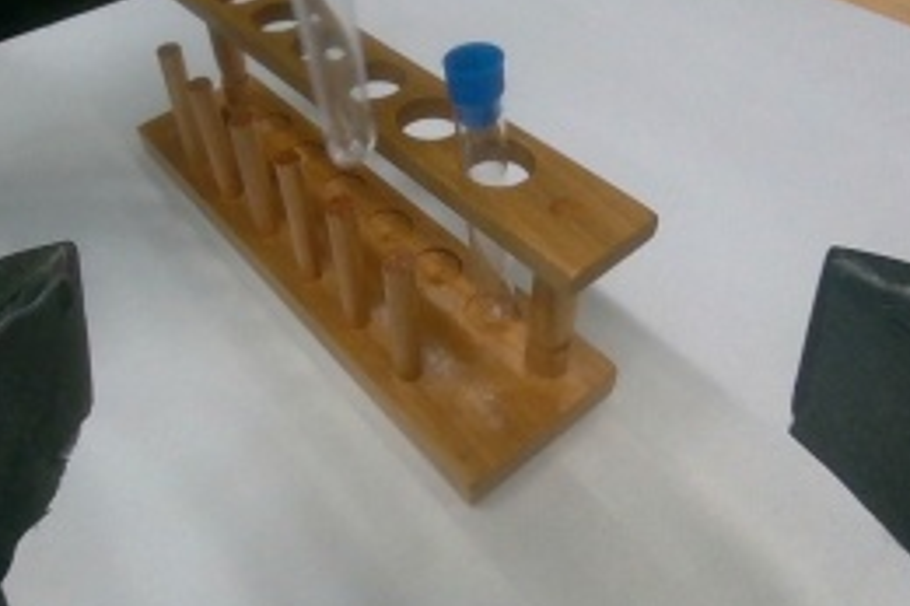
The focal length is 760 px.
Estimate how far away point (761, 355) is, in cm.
27.2
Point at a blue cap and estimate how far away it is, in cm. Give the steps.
Pixel: (474, 61)
Edges: (474, 43), (474, 124)
Span in pixels = 124 - 43 = 81 px
True span: about 2.1 cm
Distance from the camera = focal length * true span / span in pixels = 760 * 2.1 / 81 = 19.7 cm
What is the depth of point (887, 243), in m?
0.305
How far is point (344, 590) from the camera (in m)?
0.225
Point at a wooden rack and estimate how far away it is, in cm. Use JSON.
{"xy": [481, 380], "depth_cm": 25.6}
